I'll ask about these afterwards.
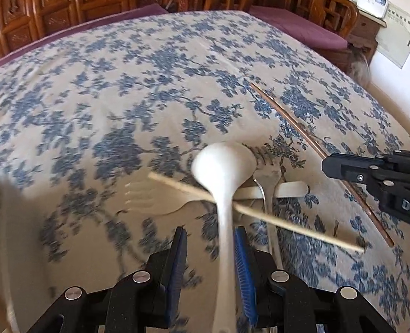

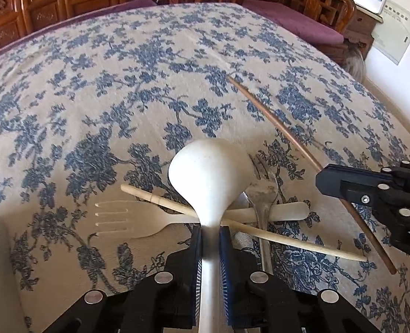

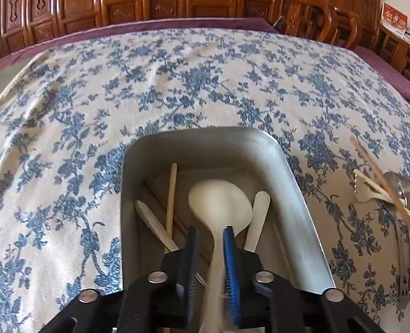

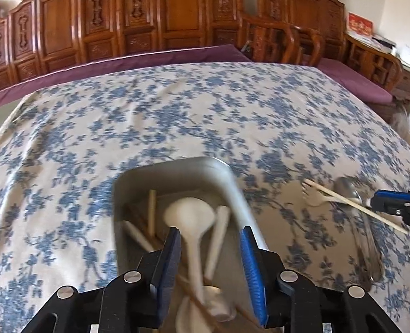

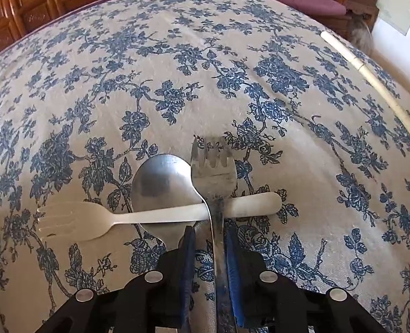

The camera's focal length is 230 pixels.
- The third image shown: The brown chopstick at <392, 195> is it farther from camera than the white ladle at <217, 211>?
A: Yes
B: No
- A
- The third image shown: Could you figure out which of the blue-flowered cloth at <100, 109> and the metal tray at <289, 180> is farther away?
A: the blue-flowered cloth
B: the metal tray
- A
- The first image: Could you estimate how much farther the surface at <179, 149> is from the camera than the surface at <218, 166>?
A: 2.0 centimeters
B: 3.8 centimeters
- B
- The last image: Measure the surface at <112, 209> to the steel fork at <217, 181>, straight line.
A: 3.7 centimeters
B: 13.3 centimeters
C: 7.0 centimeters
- C
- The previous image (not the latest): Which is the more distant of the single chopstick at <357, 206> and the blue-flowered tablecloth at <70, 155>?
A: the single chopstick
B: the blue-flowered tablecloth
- B
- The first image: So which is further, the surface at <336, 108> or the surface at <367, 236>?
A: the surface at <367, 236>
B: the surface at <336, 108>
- B
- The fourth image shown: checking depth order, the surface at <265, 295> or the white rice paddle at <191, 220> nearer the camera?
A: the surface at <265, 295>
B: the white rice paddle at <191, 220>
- A
